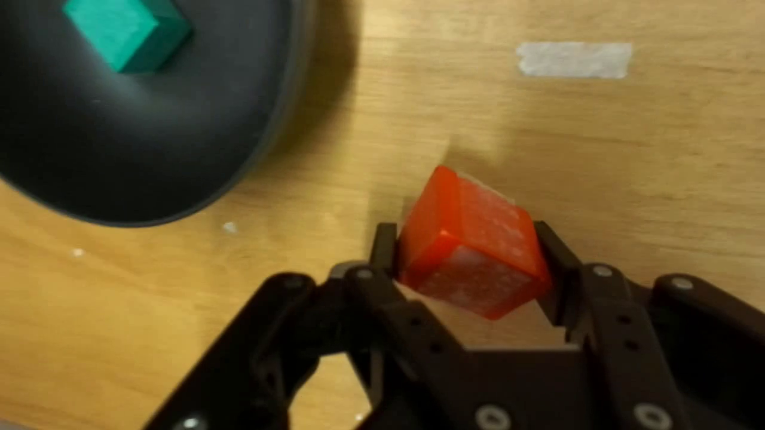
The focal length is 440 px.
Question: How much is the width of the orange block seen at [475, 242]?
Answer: The orange block seen at [475, 242]: about 5.1 cm.

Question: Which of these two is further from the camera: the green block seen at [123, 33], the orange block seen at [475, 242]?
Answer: The green block is more distant.

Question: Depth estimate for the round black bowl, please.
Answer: Roughly 20.9 cm.

